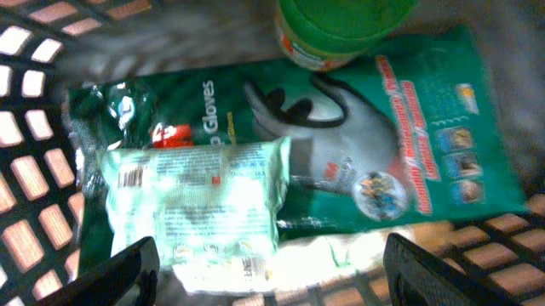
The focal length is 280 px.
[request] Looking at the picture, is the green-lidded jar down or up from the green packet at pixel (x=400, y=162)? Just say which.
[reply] up
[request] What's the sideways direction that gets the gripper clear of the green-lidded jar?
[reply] left
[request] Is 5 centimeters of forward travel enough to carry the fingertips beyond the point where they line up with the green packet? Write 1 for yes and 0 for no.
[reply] 0
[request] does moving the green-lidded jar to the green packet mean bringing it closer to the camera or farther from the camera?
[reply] farther
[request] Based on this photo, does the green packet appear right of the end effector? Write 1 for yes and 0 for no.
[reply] 1
